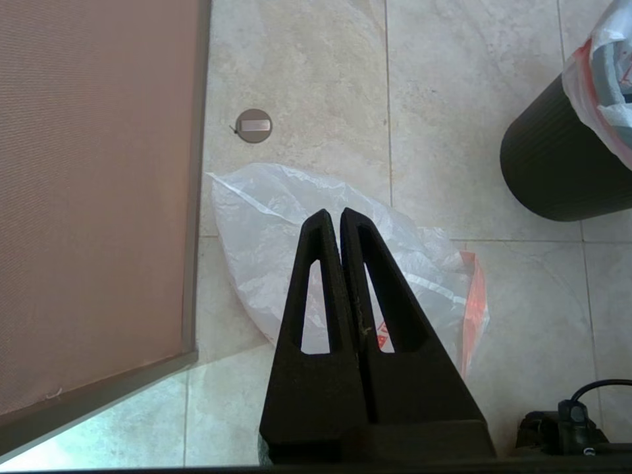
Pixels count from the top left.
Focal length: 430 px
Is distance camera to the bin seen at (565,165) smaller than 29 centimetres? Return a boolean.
false
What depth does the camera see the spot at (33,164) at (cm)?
27.2 centimetres
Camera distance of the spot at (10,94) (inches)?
9.9 inches
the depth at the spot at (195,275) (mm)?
620 millimetres
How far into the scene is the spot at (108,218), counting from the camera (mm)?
369 millimetres
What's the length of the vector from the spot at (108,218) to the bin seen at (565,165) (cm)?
56.3 centimetres
